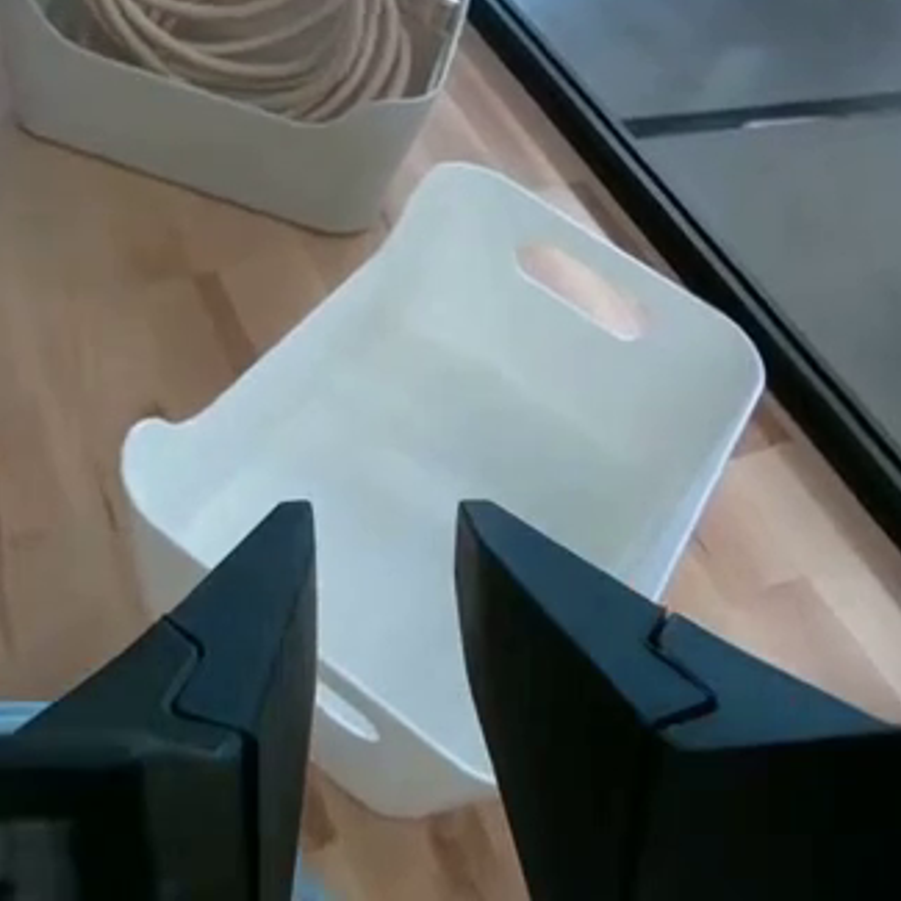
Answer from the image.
<question>Where's the white plastic bin at [444, 392] relative to the claw, left or right?</question>
<answer>Right for the white plastic bin at [444, 392].</answer>
<question>Along the approach direction, how far must the gripper still advance to reach the white plastic bin at [444, 392]?</question>
<answer>Approx. 25.0 cm.</answer>
